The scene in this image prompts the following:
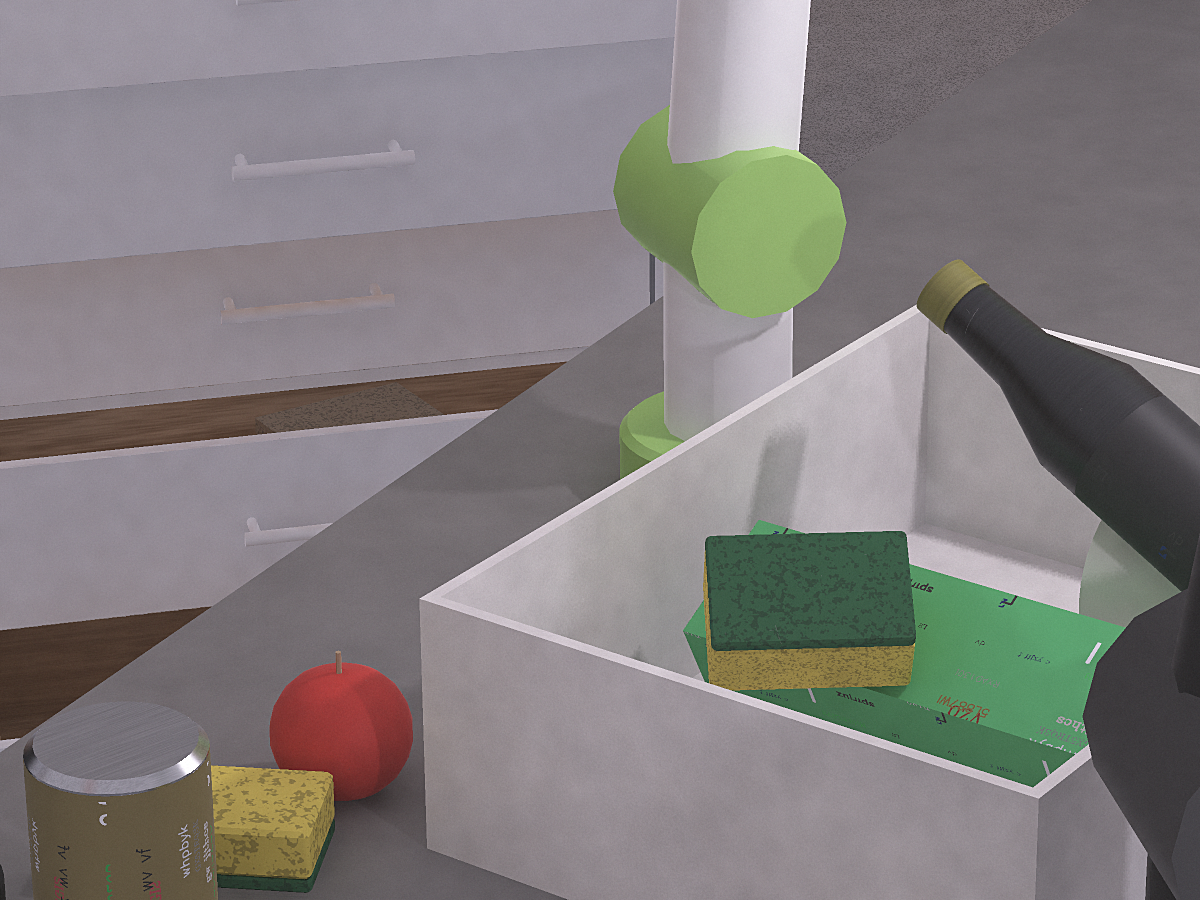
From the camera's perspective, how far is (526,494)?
7.103 ft

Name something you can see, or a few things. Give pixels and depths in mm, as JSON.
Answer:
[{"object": "sponge", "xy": [808, 610], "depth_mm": 1798}]

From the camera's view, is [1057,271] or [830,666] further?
[1057,271]

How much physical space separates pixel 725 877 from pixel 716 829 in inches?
0.84

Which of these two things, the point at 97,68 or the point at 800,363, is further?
the point at 97,68

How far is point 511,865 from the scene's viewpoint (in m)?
1.81

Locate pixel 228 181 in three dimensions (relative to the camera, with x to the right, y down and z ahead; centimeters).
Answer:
(-27.4, -19.8, 314.5)

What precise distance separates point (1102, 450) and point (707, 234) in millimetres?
266

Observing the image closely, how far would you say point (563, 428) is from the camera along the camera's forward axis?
2.24 meters

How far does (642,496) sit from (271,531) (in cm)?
139.3

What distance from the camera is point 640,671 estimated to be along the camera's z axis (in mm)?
1727

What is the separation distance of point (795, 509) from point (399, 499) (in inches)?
9.58

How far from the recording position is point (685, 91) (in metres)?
2.07

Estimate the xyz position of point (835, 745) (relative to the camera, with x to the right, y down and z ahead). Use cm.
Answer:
(9.3, 11.6, 167.8)

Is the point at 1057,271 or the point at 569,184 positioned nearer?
the point at 1057,271

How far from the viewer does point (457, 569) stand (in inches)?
82.15

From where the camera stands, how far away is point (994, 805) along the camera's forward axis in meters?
1.64

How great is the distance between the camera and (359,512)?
2.15 meters
